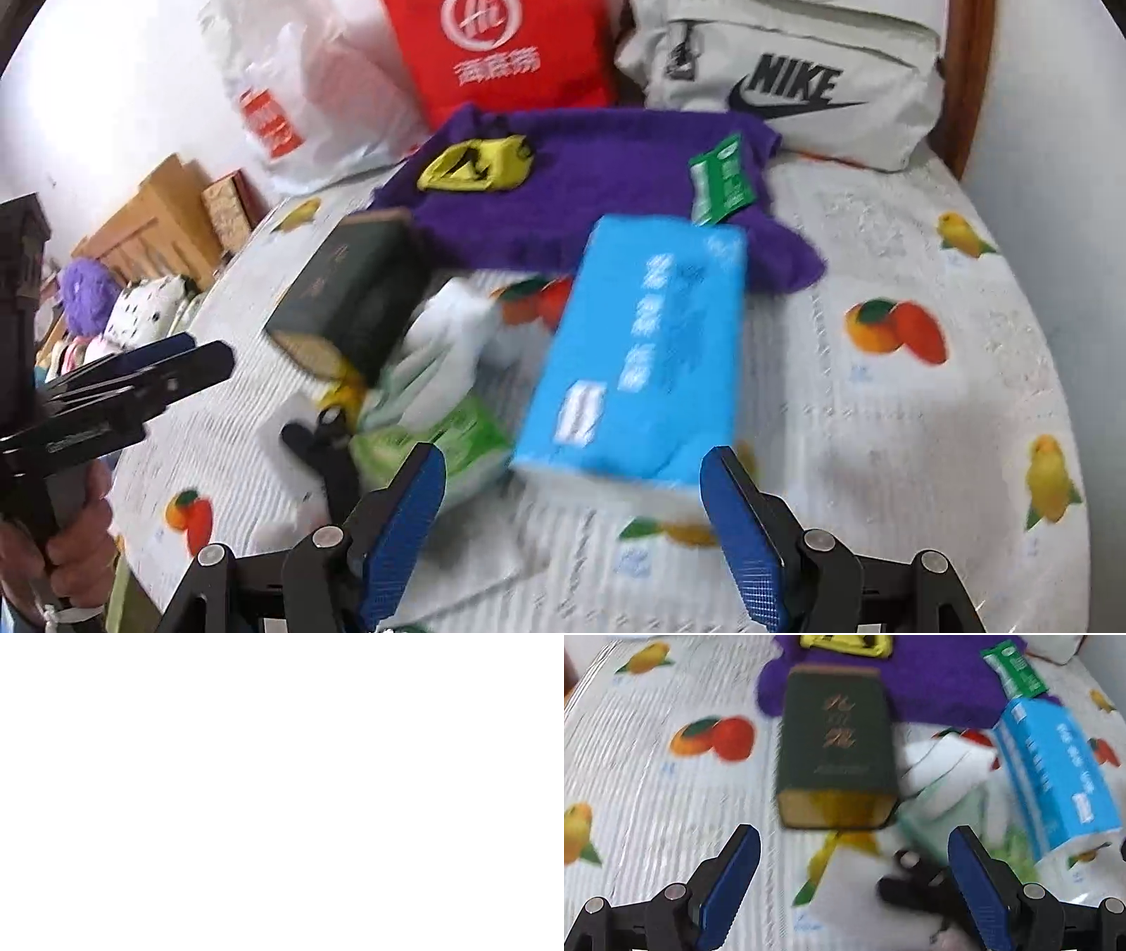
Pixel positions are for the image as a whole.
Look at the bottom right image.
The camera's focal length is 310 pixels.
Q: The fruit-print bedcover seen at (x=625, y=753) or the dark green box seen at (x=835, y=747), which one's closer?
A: Looks like the dark green box.
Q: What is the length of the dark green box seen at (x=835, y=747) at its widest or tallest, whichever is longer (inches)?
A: It's 5 inches long.
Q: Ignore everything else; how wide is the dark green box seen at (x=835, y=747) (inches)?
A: Probably around 3 inches.
